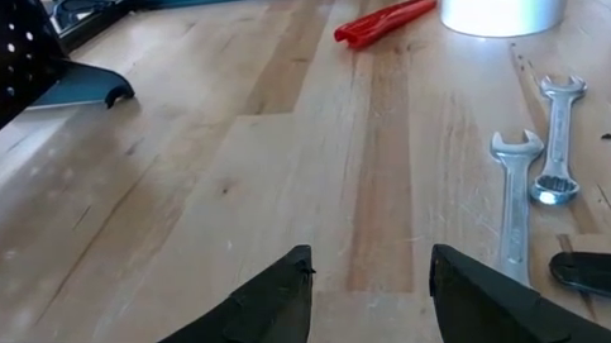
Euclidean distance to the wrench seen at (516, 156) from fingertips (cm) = 16.0
